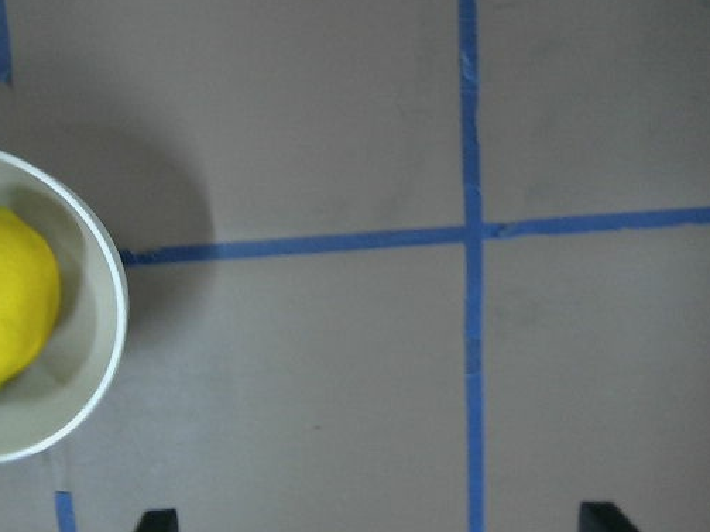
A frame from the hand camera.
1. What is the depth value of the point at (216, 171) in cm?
35.3 centimetres
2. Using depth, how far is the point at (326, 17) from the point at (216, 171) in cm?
9.9 centimetres
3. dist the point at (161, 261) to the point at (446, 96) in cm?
17.9 centimetres
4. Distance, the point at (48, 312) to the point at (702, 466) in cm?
39.1 centimetres
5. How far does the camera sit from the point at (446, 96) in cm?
35.7 centimetres
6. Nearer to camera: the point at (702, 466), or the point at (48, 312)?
the point at (48, 312)
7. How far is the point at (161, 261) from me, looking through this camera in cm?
36.0 centimetres
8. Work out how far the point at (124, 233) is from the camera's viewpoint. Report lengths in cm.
35.5 centimetres
